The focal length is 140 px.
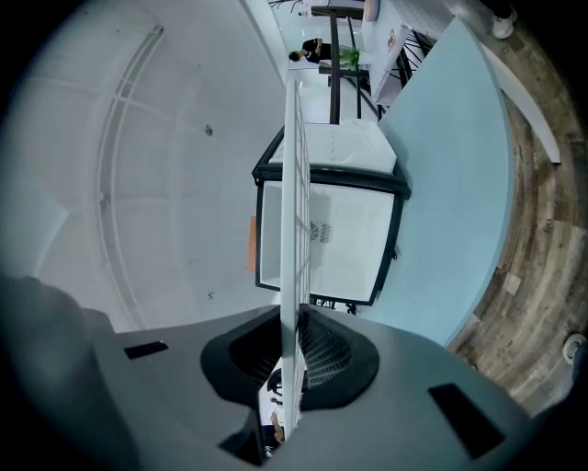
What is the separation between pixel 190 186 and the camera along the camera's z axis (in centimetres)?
214.1

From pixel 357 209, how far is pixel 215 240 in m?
3.13

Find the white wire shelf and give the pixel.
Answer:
(292, 183)

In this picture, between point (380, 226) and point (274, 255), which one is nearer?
point (380, 226)

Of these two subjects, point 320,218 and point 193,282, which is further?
point 193,282

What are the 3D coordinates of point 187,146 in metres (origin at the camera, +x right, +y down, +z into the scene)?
(-1.896, -1.569, 1.834)

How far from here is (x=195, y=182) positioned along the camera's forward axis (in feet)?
7.25

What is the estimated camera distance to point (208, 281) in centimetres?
271.0

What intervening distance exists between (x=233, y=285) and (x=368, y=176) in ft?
12.43

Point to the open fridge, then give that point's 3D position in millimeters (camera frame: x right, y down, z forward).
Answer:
(340,240), at (205, 23, 611)

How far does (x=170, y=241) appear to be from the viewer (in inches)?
75.81

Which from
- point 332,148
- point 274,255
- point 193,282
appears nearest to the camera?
point 332,148

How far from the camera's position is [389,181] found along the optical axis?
0.32 m

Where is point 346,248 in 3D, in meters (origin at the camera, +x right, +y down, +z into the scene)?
(0.237, 0.061, 0.613)

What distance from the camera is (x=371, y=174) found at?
324 millimetres

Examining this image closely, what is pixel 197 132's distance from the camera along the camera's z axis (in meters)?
1.82

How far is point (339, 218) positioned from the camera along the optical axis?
592 millimetres

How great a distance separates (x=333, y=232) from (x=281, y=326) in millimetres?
557

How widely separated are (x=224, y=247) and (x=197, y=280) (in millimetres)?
968
